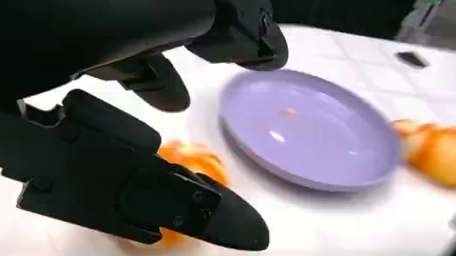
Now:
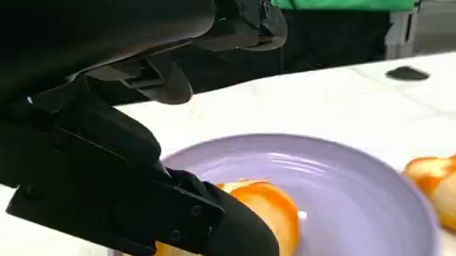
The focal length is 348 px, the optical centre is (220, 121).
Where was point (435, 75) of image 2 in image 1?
[433, 67]
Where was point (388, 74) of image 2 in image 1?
[397, 55]
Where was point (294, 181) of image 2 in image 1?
[321, 112]
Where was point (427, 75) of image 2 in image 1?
[427, 65]
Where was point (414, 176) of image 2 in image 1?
[396, 129]
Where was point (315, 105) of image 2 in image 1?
[339, 63]
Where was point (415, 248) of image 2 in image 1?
[385, 164]
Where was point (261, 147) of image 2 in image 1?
[304, 83]
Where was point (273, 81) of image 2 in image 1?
[309, 32]
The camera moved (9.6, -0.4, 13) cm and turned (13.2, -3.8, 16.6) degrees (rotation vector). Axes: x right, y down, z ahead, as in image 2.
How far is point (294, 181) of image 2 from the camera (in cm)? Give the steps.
Same point in image 1: (321, 112)
Lens distortion: small
With the camera's turn undone = (321, 112) rotated by (-13.2, 3.8, -16.6) degrees = (352, 159)
Shift in x = 352 − 294 = 58 px
Pixels from centre = 352 − 220 = 132 px
Depth = (focal length × move right − pixels from centre × move ahead) / shift = (348 × 9.6 − 132 × 13) / 58 = (3340.8 − 1716) / 58 = 1624.8 / 58 = 28.0 cm
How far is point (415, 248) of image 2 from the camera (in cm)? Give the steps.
Same point in image 1: (385, 164)
Lens distortion: small
With the camera's turn undone = (385, 164) rotated by (-13.2, 3.8, -16.6) degrees = (440, 193)
Shift in y = 193 − 248 = -55 px
Pixels from centre = 193 − 121 = 72 px
Depth = (focal length × move down − pixels from centre × move ahead) / shift = (348 × (-0.4) − 72 × 13) / (-55) = (-139.2 − 936) / (-55) = -1075.2 / (-55) = 19.5 cm
